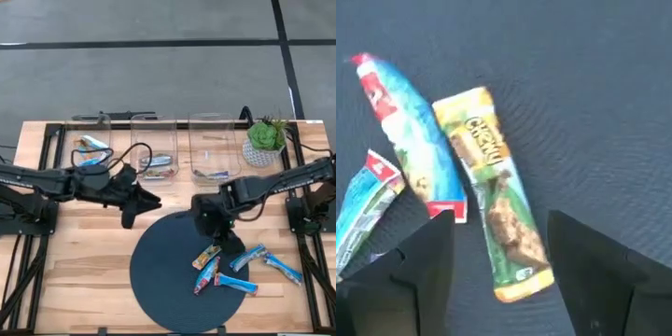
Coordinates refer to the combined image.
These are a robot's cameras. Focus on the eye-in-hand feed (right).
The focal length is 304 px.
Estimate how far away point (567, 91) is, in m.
0.198
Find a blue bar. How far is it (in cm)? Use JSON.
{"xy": [406, 148], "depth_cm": 20.8}
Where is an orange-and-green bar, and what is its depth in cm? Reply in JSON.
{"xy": [497, 202], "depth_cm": 19.2}
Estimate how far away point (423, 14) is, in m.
0.225
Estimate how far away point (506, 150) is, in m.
0.194
